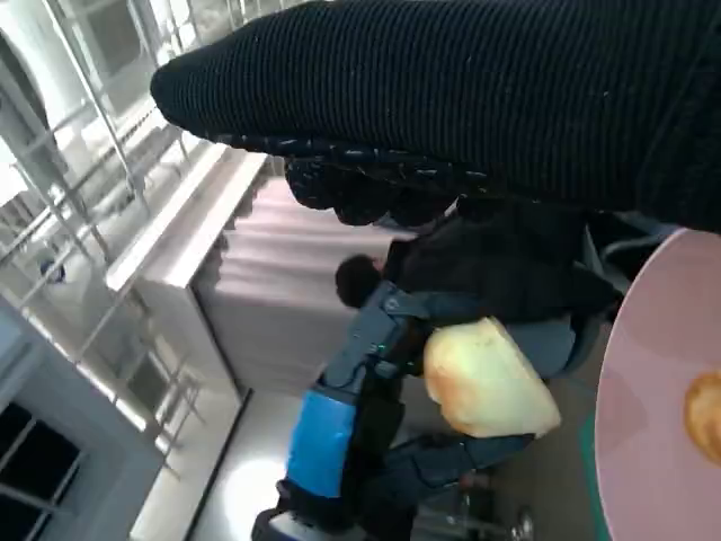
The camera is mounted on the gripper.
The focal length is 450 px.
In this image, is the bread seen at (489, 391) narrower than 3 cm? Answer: no
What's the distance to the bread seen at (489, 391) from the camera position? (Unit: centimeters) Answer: 17.9 cm
